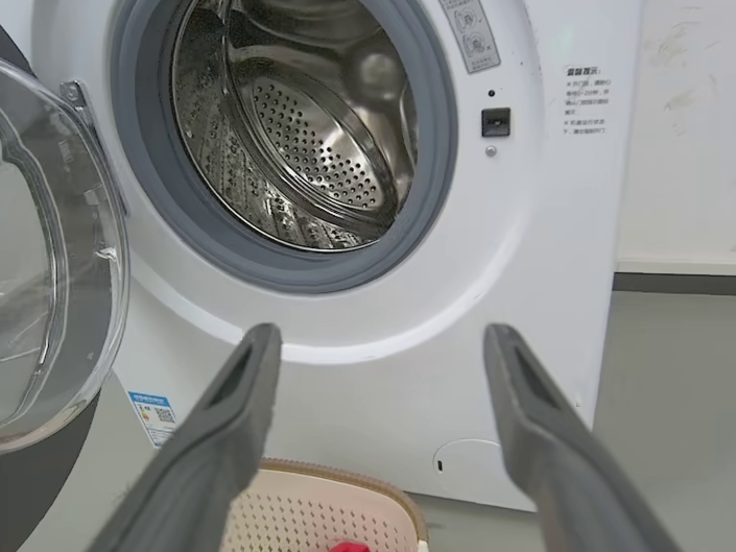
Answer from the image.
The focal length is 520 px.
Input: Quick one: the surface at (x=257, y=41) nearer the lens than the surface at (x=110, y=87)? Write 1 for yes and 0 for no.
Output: 0
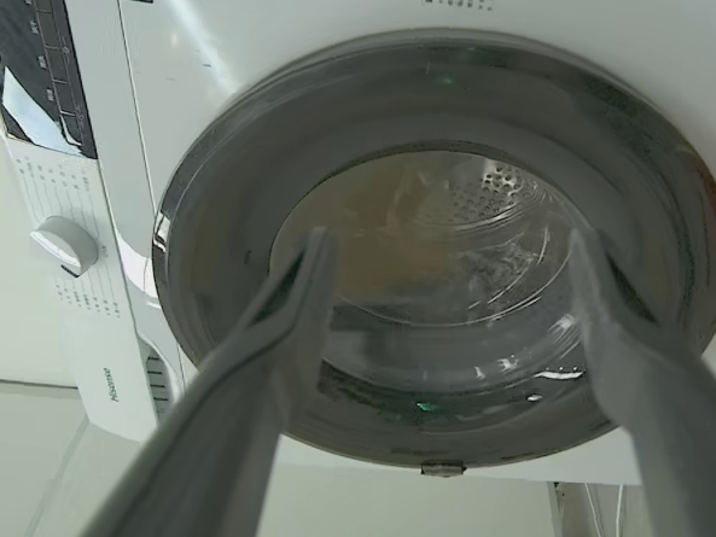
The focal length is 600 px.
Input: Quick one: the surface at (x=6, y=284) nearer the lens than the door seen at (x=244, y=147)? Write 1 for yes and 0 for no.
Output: 0
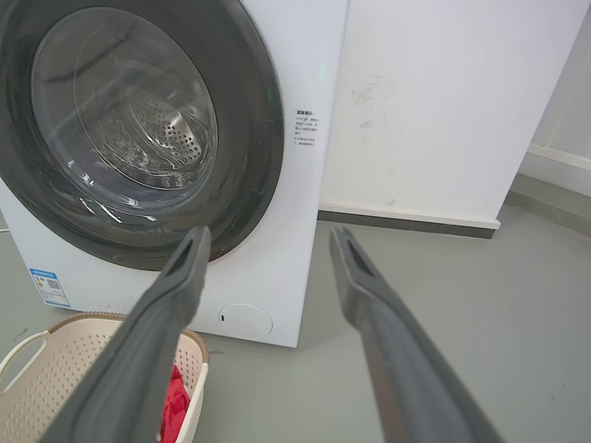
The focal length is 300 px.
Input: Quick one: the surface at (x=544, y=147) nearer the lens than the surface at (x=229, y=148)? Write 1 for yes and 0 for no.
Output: 0
